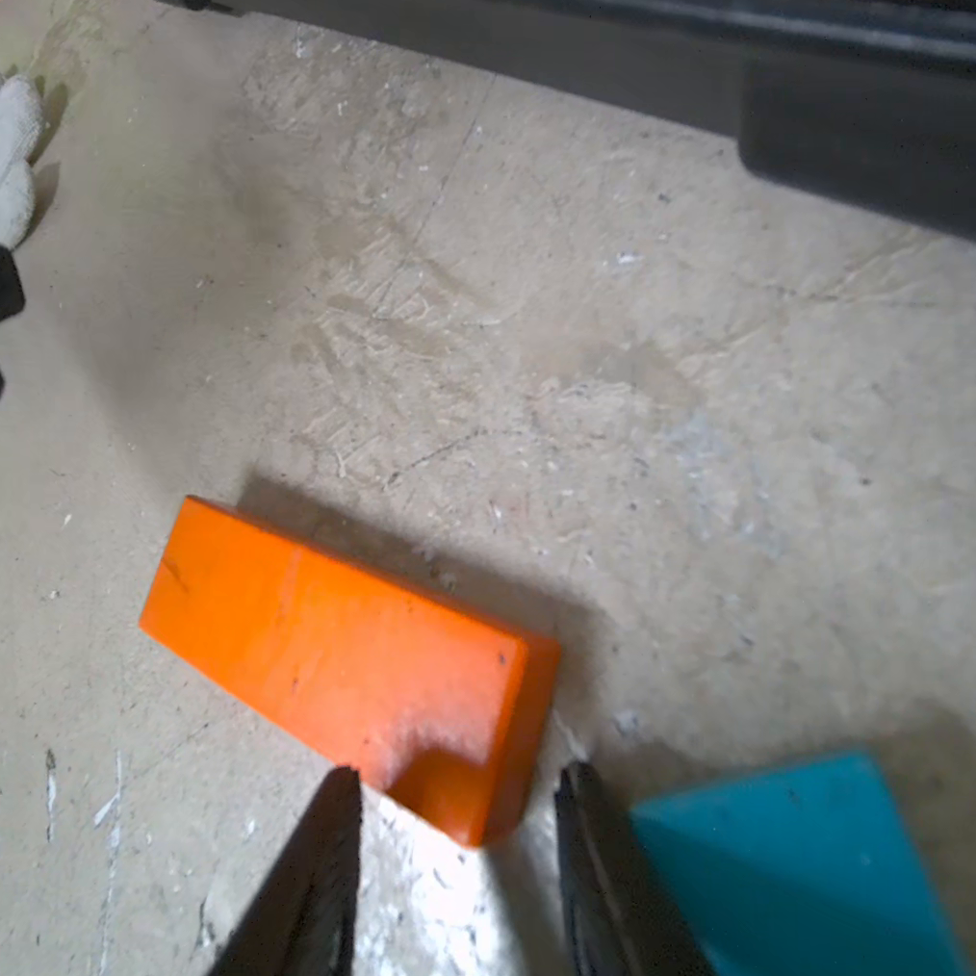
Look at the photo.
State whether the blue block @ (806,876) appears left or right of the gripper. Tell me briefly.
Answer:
To grasp the blue block @ (806,876), the jaws have to slide right.
